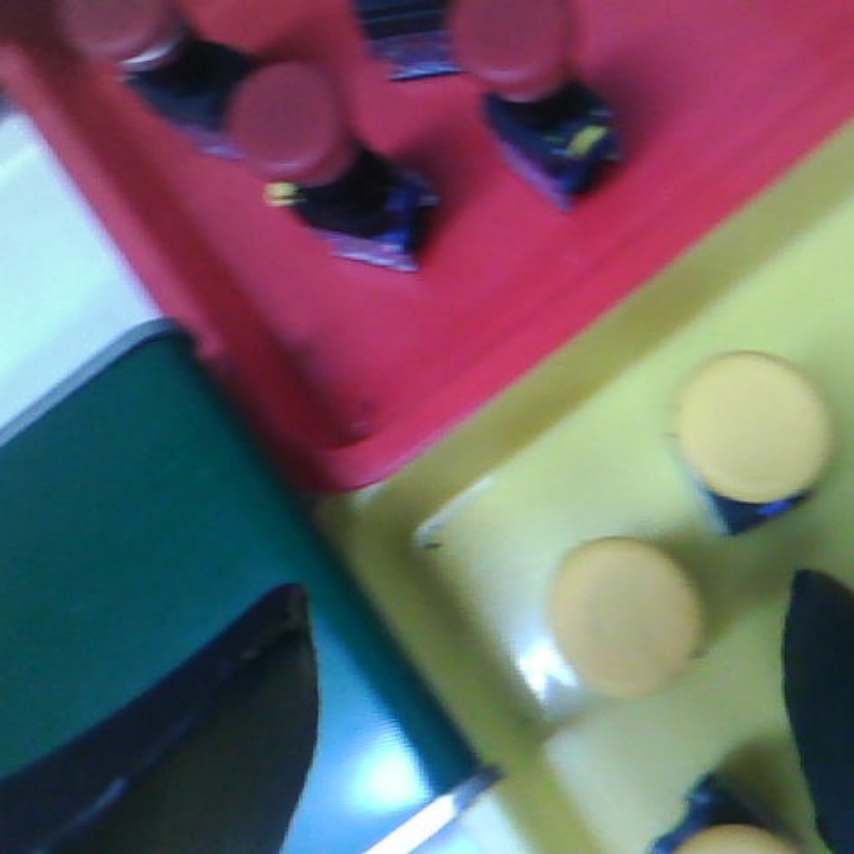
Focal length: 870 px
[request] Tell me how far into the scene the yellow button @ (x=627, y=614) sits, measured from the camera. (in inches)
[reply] It's roughly 8.3 inches from the lens.
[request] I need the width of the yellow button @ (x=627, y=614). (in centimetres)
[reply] Roughly 3.5 centimetres.
